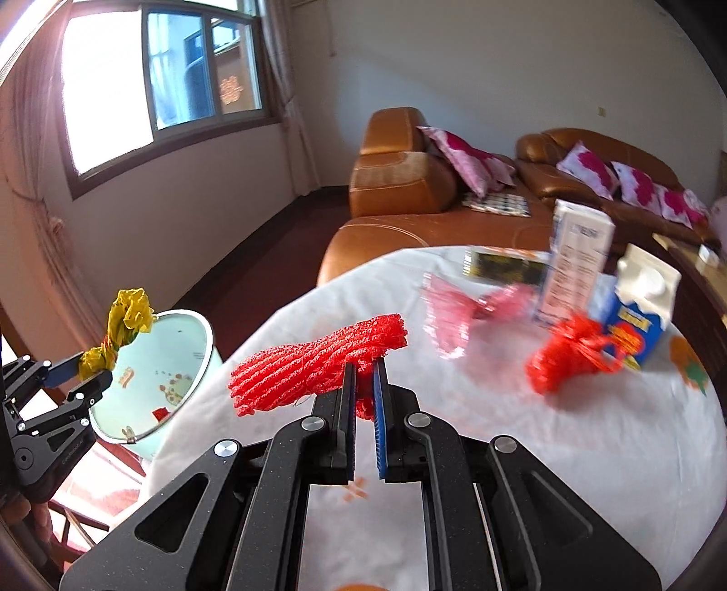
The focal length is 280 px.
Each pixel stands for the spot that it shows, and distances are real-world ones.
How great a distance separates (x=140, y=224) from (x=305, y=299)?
126.2 cm

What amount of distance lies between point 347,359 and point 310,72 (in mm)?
2852

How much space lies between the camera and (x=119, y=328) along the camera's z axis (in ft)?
0.561

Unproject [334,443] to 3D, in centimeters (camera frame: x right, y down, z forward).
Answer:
(-0.7, 4.2, 7.4)

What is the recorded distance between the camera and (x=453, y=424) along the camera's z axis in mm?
194

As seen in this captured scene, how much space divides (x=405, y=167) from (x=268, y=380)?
1.167 meters

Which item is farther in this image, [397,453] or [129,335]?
[129,335]

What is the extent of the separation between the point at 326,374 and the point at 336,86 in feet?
9.033

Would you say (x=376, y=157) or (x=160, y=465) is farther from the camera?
(x=376, y=157)

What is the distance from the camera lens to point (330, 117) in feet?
7.293

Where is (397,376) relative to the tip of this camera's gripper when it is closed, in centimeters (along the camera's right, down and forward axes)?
(3.2, 3.2, 10.9)

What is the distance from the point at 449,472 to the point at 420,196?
1167 millimetres

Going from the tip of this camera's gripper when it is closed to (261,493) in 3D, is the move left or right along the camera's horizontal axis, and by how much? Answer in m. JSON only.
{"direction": "left", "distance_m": 0.023}

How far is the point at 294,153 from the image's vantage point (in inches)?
88.25

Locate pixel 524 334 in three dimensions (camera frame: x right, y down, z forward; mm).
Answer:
(171, 38, 256)

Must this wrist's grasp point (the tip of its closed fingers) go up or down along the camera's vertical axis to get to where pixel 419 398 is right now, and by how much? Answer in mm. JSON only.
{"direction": "down", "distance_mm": 46}

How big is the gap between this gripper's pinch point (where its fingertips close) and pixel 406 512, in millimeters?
110

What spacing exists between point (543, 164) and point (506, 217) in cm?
124.6

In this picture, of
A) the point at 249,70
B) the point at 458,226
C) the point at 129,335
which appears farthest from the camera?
the point at 249,70

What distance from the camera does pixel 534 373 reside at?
0.191 metres

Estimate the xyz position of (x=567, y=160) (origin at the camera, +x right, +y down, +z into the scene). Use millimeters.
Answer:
(1583, -1050, 1511)

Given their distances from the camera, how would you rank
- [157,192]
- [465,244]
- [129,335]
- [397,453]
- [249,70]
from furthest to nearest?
[249,70] → [157,192] → [465,244] → [129,335] → [397,453]

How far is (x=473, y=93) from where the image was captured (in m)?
1.837

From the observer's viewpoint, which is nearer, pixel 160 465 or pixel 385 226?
pixel 160 465

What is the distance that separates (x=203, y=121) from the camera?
4.313 ft

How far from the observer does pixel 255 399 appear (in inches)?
4.69

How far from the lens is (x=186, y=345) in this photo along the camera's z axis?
39.0 centimetres
